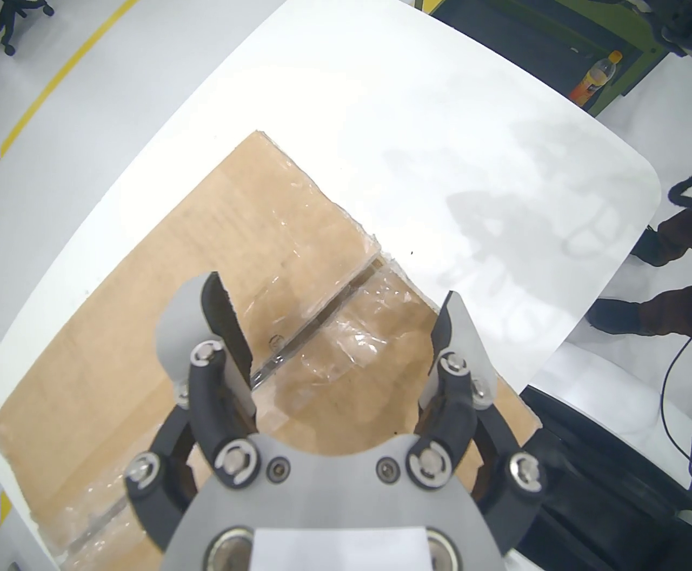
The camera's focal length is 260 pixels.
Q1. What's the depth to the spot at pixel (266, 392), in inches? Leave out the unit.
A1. 5.6

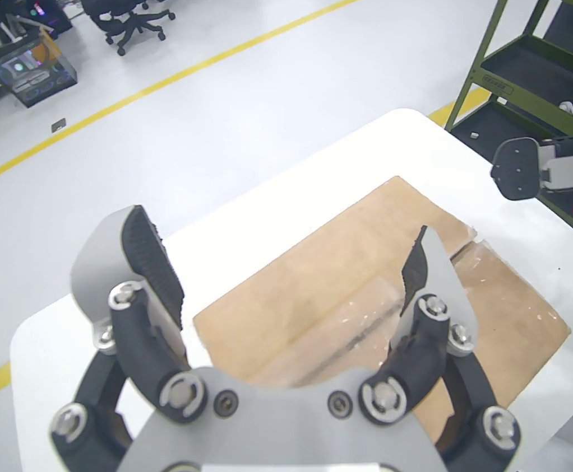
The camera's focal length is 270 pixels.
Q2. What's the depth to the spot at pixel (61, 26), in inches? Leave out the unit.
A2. 98.5

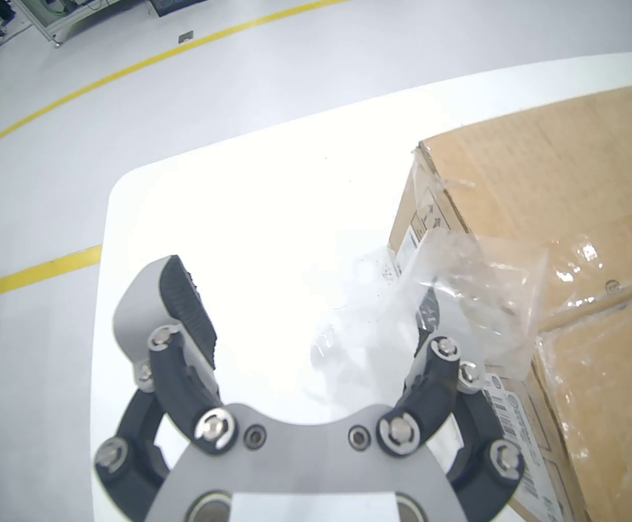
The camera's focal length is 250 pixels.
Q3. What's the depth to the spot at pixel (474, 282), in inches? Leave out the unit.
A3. 4.5

